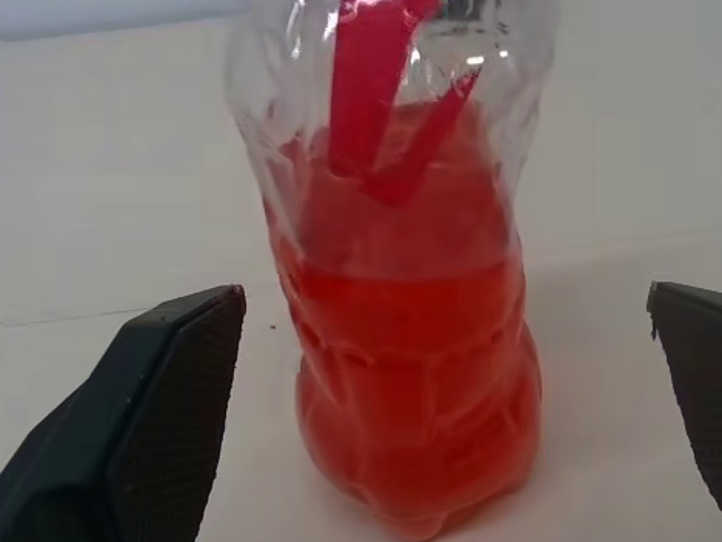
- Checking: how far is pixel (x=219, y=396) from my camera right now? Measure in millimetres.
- 91 mm.
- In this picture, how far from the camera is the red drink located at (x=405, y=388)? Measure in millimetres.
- 122 mm.
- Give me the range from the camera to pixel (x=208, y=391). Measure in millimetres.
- 86 mm.
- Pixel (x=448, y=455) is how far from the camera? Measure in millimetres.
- 134 mm.
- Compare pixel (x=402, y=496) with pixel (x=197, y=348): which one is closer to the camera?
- Pixel (x=197, y=348).
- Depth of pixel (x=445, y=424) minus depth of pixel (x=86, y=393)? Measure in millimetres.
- 62 mm.
